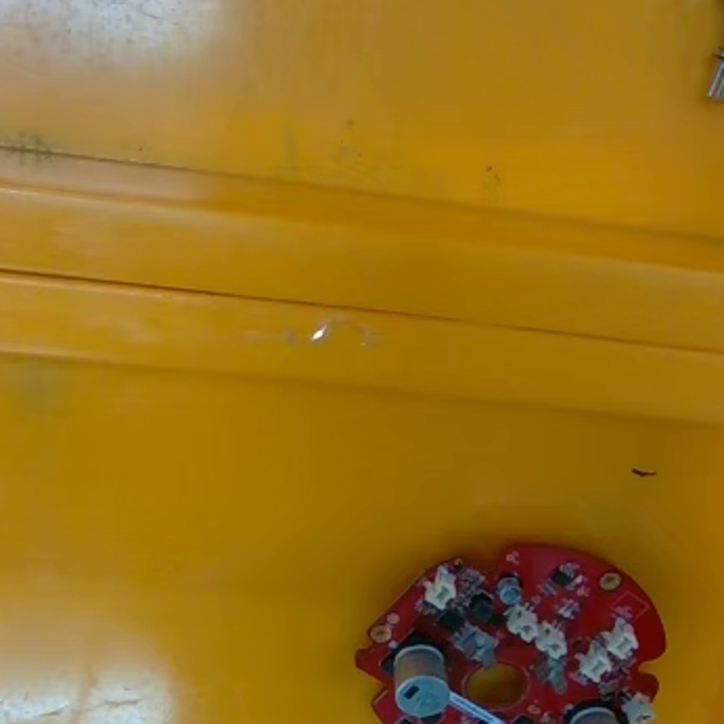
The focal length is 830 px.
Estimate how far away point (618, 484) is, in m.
0.245
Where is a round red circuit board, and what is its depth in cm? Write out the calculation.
Position in the image: (570, 616)
Endpoints: (363, 649), (641, 664)
Size in pixels = √((641 - 363)² + (664 - 649)²) = 278 px
Real size ≈ 8.6 cm
Distance = focal length × real size / size in pixels = 830 × 8.6 / 278 = 25.7 cm
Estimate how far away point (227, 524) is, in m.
0.241
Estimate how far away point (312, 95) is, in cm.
20.1
